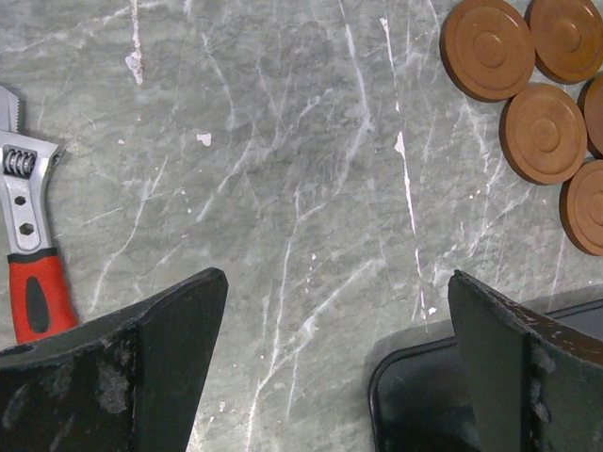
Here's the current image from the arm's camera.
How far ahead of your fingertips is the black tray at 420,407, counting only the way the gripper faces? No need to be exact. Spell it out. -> thirty-one millimetres
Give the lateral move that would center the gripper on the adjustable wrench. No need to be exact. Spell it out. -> two hundred thirty-six millimetres left
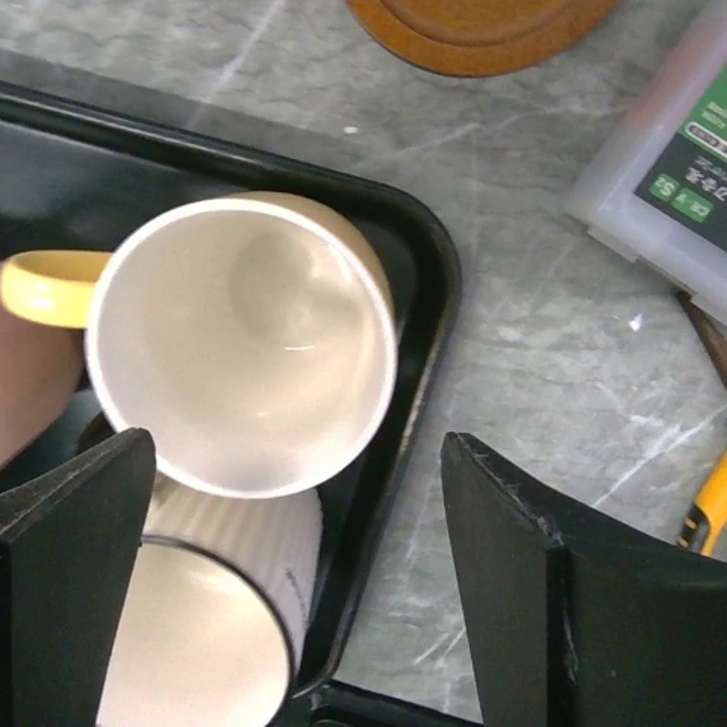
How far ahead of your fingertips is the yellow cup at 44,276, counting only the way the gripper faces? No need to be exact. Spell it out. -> fifty-two millimetres
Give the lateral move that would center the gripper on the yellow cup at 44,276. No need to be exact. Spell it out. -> seventy-one millimetres left
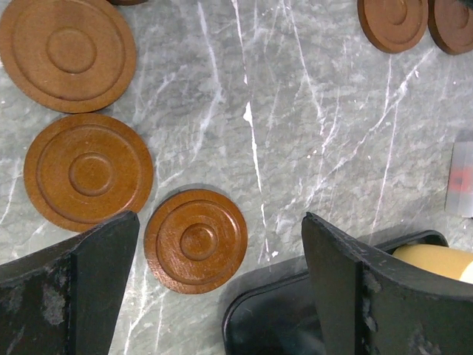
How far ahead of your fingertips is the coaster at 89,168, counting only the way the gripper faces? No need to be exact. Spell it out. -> one hundred eleven millimetres
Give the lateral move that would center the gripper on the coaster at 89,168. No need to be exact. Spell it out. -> one hundred twenty-five millimetres left
